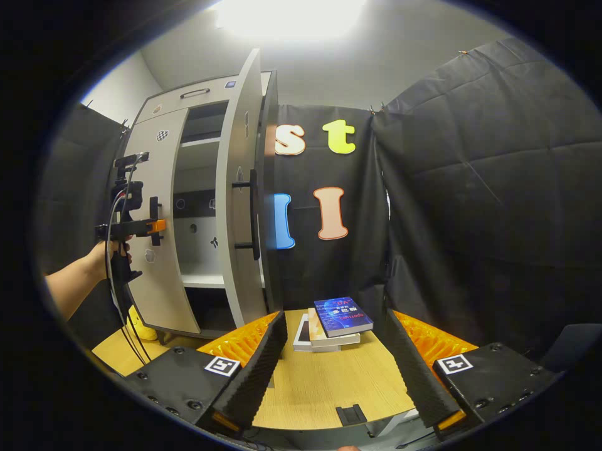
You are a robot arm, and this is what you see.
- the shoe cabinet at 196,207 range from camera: 660 millimeters
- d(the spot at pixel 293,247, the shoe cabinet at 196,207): 453 millimeters
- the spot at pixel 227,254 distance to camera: 227 millimeters
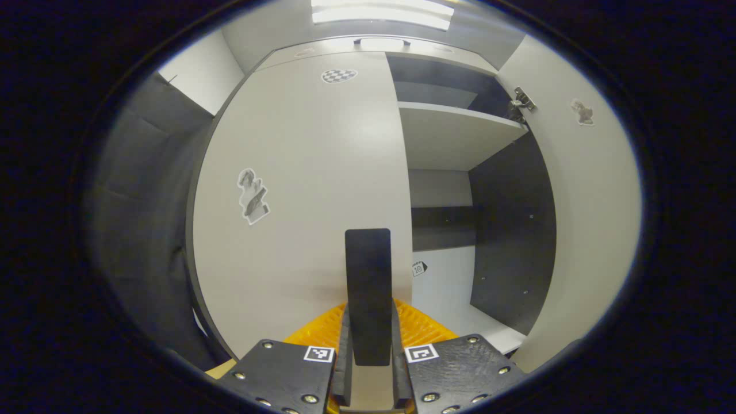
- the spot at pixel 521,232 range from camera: 256 millimeters
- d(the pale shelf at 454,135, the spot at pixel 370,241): 286 millimeters
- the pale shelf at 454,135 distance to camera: 276 millimeters
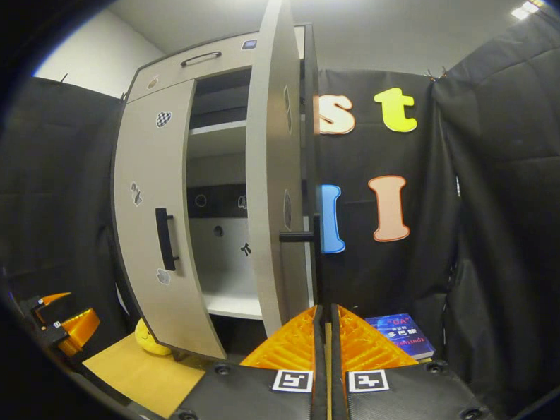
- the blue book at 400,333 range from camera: 465 millimeters
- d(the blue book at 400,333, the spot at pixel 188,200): 751 millimeters
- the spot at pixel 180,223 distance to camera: 380 millimeters
